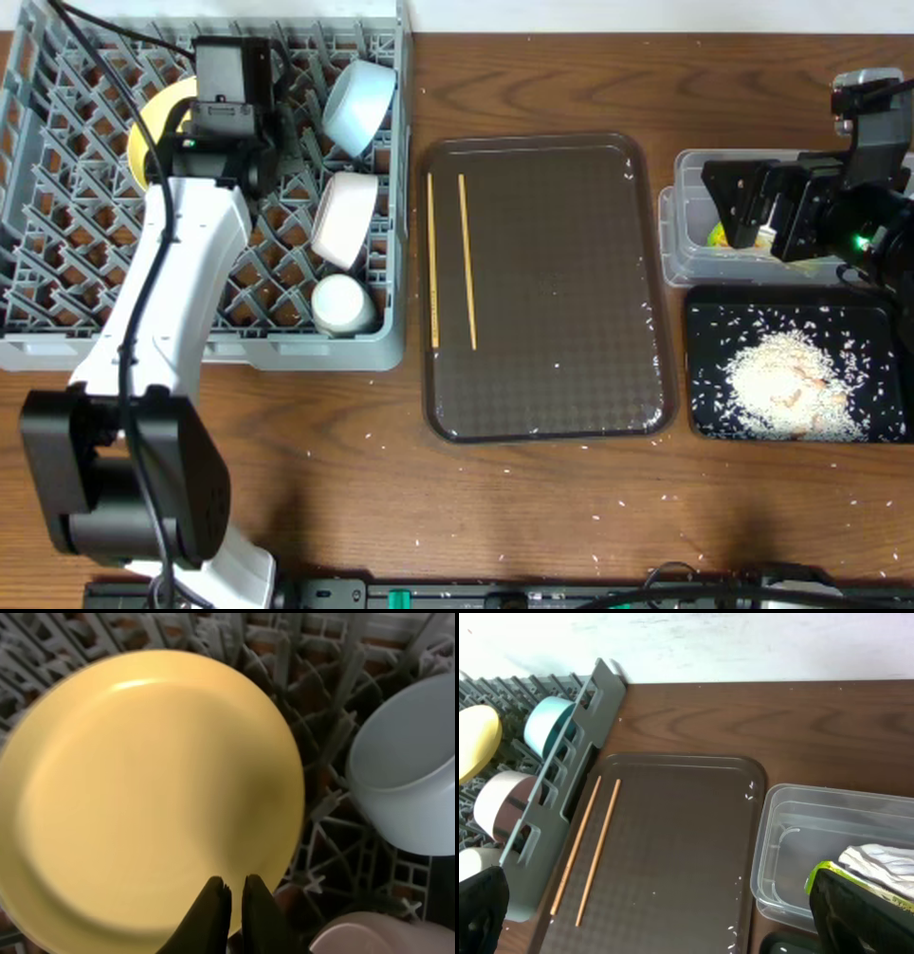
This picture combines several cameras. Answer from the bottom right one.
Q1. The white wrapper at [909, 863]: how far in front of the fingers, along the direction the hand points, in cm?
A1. 19.5 centimeters ahead.

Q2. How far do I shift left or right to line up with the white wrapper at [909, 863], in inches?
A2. Close to 10.9 inches right.

